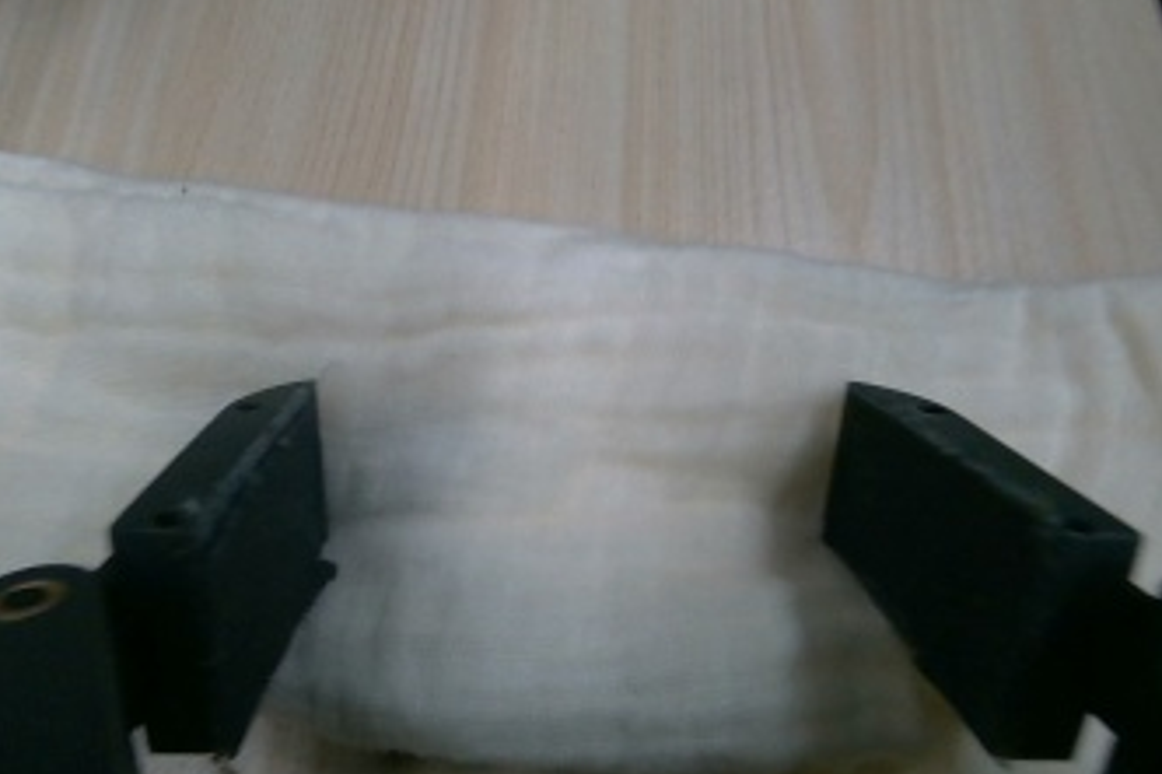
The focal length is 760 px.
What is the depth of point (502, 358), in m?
0.117
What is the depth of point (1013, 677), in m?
0.068
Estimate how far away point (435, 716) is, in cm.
9.9
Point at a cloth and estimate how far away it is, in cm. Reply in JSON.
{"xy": [589, 614], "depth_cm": 10.4}
